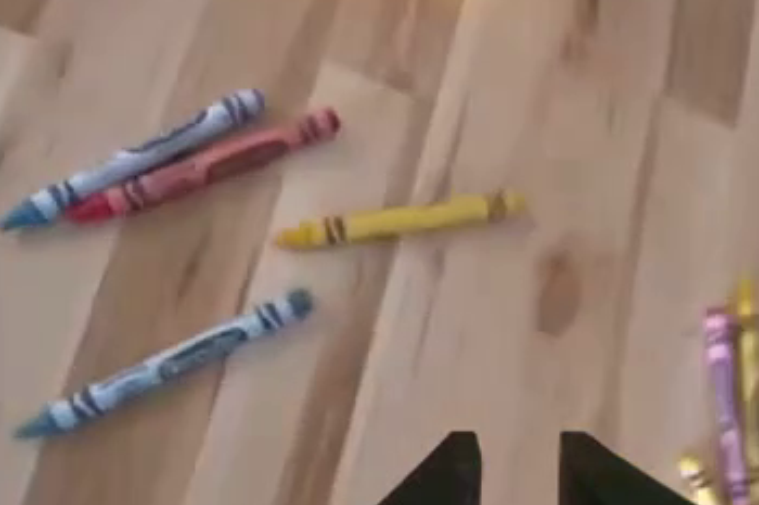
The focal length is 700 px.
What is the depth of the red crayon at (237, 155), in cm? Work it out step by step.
Physical size: about 9.3 cm
Edges: (69, 218), (337, 118)
Size in the image = sqrt((337 - 69)^2 + (218 - 118)^2) = 286 px
Distance = focal length * physical size / size in the image = 700 * 9.3 / 286 = 22.8 cm
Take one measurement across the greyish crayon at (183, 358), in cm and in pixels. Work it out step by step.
Physical size: about 9.7 cm
Edges: (17, 437), (311, 298)
Size in the image = sqrt((311 - 17)^2 + (437 - 298)^2) = 325 px
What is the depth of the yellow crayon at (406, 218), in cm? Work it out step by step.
Physical size: about 9.5 cm
Edges: (275, 239), (524, 201)
Size in the image = sqrt((524 - 275)^2 + (239 - 201)^2) = 252 px
Distance = focal length * physical size / size in the image = 700 * 9.5 / 252 = 26.4 cm
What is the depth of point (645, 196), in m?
0.289
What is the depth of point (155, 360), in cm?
21.8
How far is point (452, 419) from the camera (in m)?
0.249
